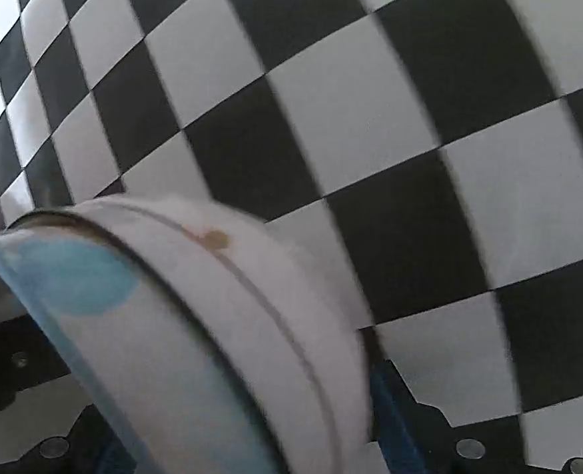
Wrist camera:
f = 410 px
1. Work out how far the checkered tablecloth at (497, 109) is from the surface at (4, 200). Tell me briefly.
About 25.6 centimetres apart.
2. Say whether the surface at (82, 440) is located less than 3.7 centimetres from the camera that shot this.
no
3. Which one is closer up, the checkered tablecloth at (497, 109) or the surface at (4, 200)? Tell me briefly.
The checkered tablecloth at (497, 109).
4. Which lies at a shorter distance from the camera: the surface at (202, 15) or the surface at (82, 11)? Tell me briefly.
The surface at (202, 15) is closer.
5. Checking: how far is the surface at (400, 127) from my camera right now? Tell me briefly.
Estimated at 11.2 centimetres.
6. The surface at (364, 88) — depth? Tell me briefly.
About 11.4 centimetres from the camera.
